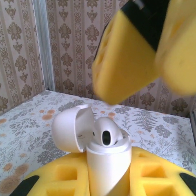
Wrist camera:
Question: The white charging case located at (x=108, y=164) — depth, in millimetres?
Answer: about 64 millimetres

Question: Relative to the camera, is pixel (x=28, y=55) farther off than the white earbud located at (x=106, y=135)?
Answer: yes

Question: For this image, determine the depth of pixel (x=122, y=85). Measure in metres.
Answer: about 0.097 metres

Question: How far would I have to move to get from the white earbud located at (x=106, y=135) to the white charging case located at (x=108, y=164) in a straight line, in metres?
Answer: about 0.011 metres

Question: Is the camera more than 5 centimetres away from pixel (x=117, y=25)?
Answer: yes

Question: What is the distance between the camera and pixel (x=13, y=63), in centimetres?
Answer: about 69.4 centimetres

